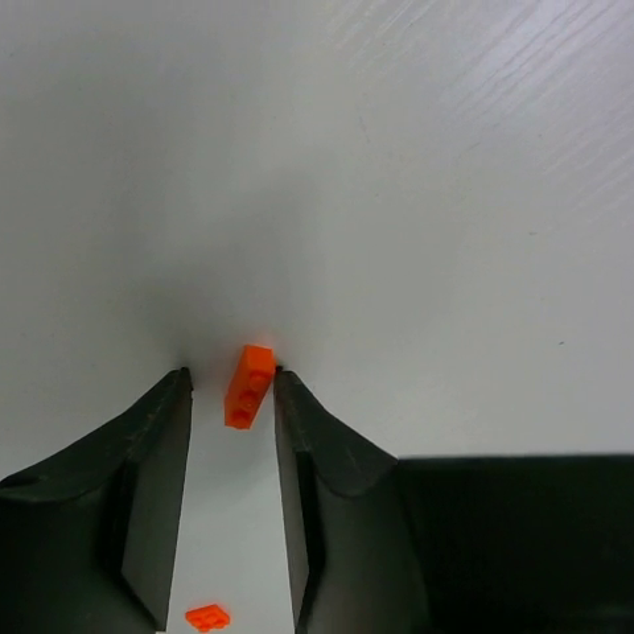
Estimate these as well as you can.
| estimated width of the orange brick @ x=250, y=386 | 1.1 centimeters |
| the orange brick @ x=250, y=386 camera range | 14.3 centimeters |
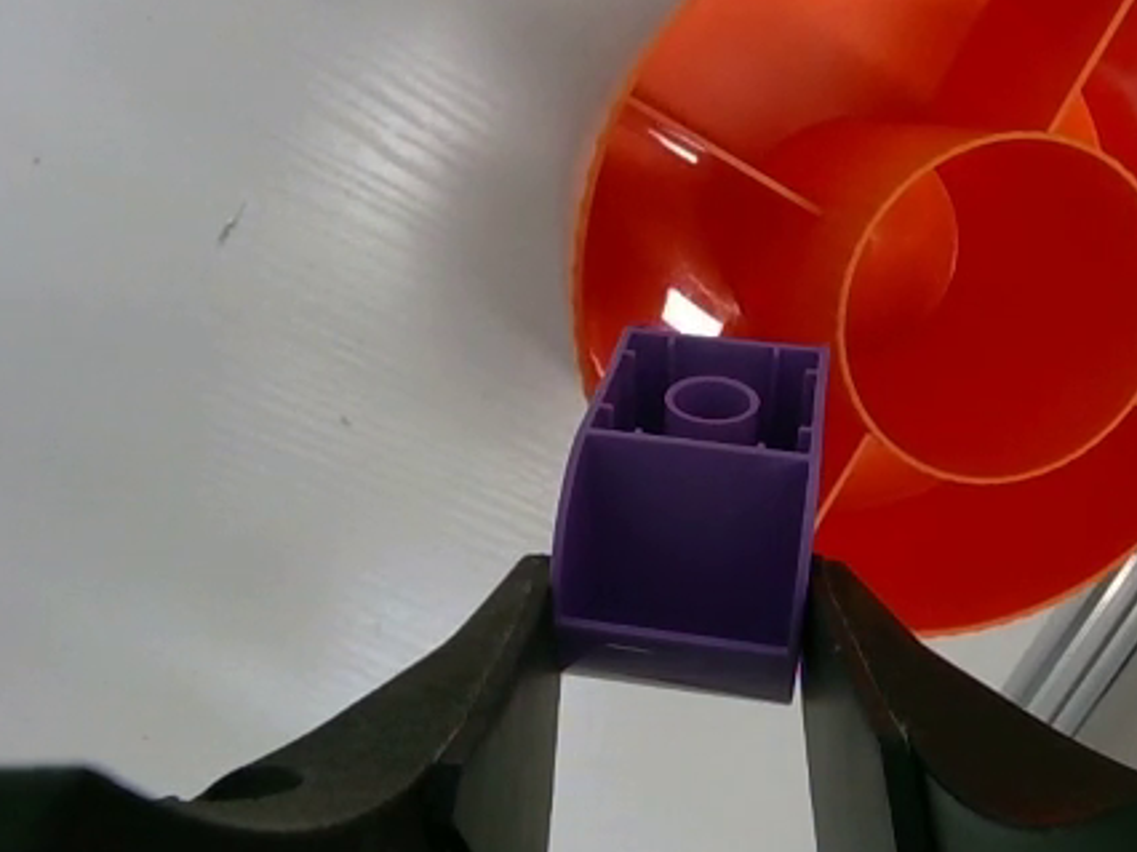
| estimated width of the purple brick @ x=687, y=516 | 3.2 centimeters |
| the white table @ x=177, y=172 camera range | 25.9 centimeters |
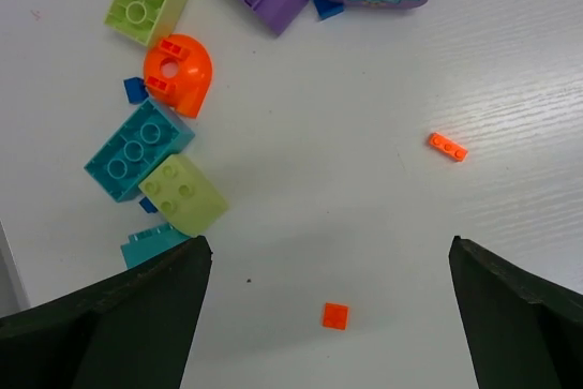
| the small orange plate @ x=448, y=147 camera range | 26.2 centimeters |
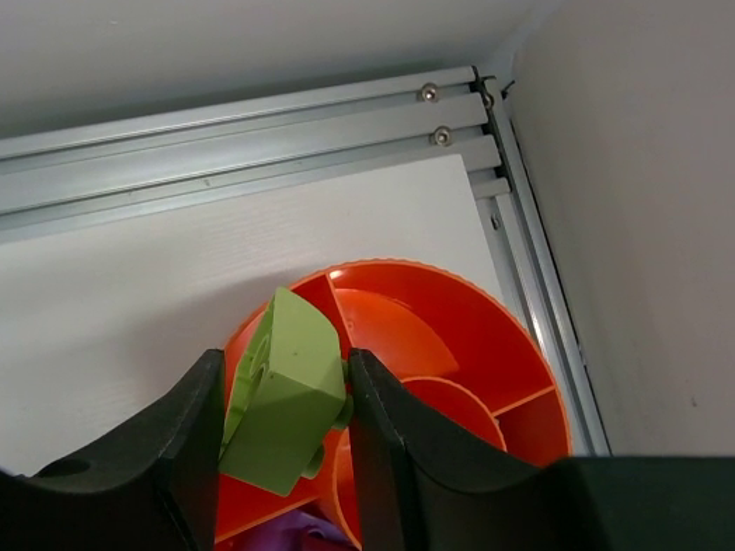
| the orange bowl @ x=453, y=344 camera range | 26.7 centimeters |
